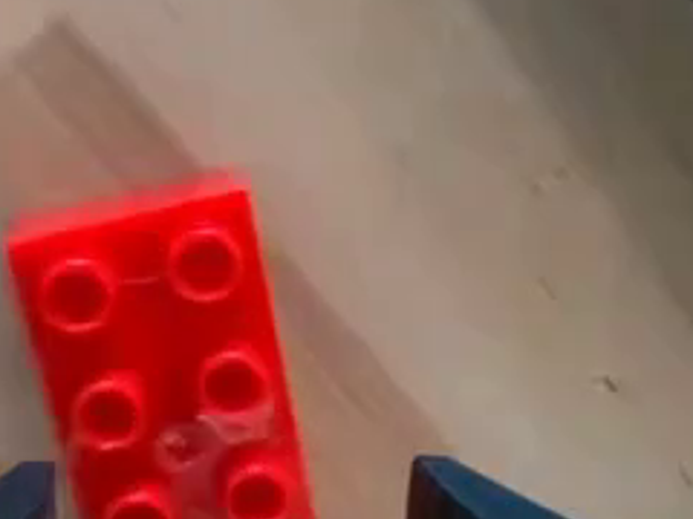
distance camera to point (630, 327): 0.162 m
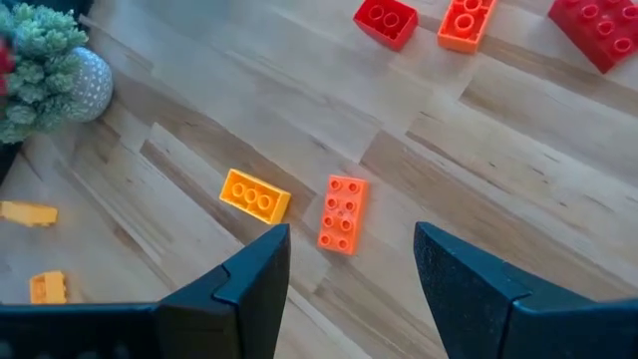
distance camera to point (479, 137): 0.265 m
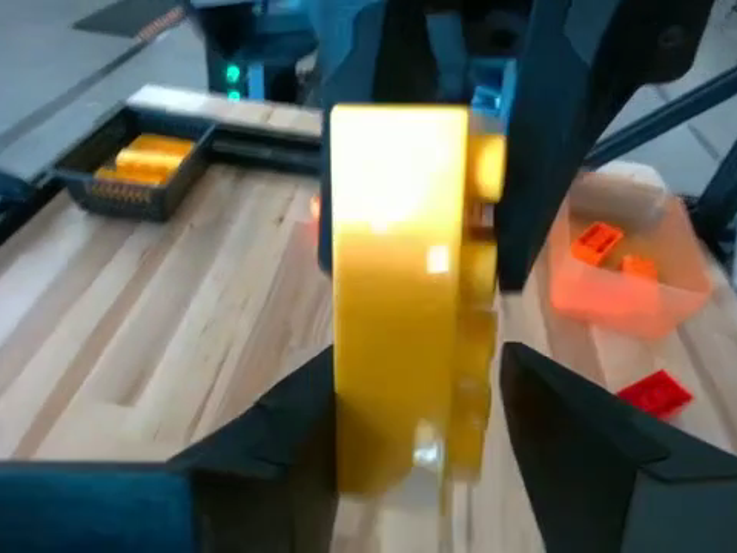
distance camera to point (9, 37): 3.120 m
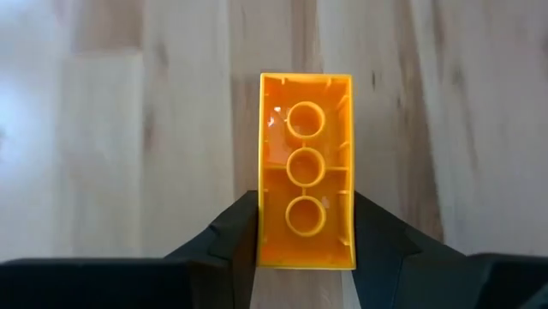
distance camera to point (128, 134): 0.132 m
